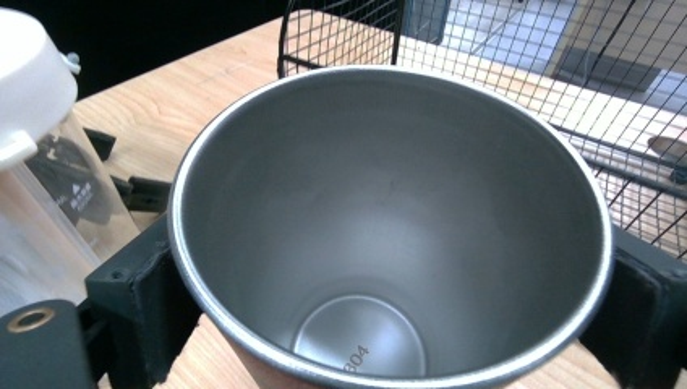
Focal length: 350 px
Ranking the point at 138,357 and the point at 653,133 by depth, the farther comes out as the point at 653,133.
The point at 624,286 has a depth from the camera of 65 millimeters.
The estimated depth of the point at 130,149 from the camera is 330 millimeters.
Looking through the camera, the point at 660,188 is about 164 millimeters away.
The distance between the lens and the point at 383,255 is 133 millimeters.
